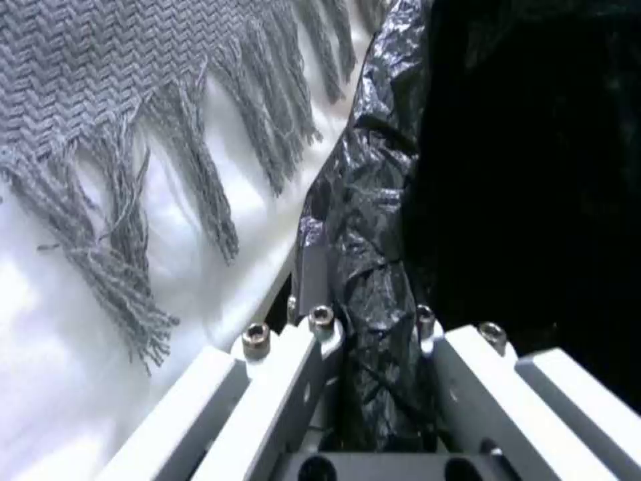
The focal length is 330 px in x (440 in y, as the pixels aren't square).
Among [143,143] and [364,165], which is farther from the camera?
[143,143]

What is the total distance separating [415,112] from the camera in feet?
0.39

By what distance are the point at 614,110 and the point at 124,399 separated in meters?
0.29

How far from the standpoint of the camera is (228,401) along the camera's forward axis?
8.0 cm

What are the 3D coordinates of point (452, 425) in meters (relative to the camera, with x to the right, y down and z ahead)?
(0.036, 0.038, 0.088)

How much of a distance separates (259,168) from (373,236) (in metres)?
0.16

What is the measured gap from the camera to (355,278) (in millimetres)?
102

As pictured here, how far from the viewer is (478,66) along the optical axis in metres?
0.18

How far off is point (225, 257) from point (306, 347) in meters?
0.14

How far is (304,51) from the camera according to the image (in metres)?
0.31

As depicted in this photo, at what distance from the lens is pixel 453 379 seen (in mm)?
85

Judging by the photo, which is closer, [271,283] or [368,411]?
[368,411]

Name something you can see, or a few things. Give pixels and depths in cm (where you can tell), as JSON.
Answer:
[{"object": "trash bin", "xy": [374, 200]}, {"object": "grey blanket", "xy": [115, 148], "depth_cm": 18.1}]

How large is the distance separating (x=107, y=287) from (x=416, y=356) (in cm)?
14.9

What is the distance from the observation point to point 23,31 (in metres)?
0.16

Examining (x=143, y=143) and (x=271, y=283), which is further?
(x=271, y=283)

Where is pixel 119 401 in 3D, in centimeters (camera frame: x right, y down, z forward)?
(-10.1, 6.1, 16.4)

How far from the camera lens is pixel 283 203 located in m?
0.27
